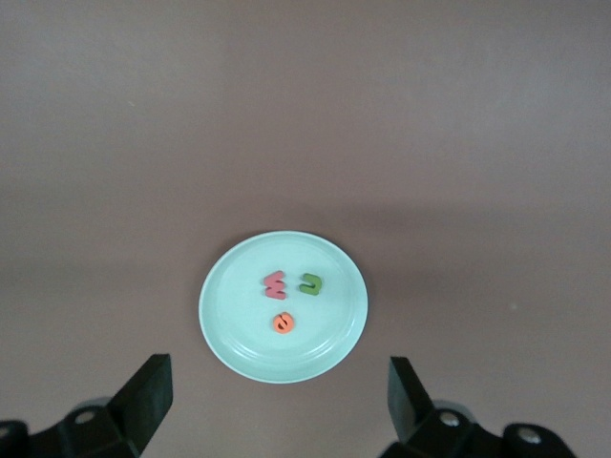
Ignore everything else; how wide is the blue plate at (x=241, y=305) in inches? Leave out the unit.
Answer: 7.7
